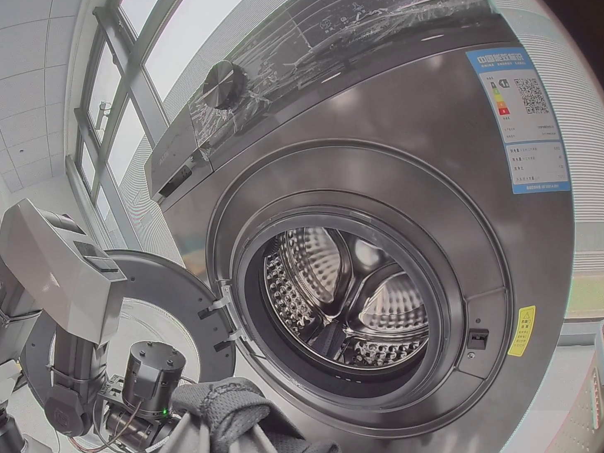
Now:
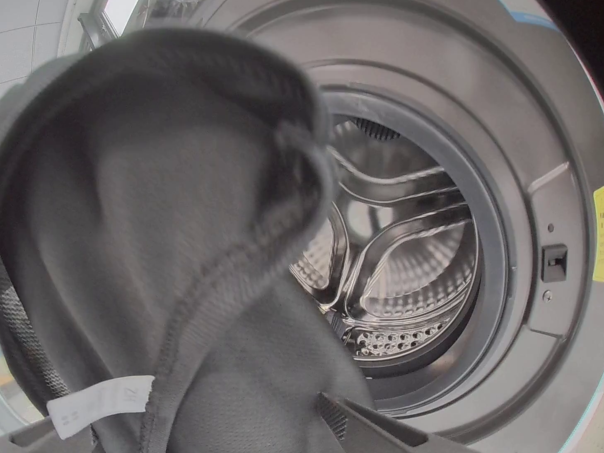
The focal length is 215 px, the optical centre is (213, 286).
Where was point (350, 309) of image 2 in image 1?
[350, 322]
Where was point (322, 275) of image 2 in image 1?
[328, 291]
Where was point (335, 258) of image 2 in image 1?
[341, 275]
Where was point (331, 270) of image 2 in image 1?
[337, 286]
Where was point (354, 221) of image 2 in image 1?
[359, 250]
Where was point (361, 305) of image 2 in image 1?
[360, 319]
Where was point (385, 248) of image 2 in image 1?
[382, 279]
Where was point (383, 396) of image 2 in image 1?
[366, 394]
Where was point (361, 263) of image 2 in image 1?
[361, 287]
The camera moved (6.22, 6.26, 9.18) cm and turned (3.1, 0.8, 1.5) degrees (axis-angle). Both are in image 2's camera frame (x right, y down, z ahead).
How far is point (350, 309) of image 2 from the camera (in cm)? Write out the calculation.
In image 1: (350, 322)
Lens distortion: too large to triangulate
Estimated depth ≈ 45.4 cm
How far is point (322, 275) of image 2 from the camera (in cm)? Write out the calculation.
In image 1: (328, 291)
Lens distortion: too large to triangulate
Estimated depth ≈ 48.5 cm
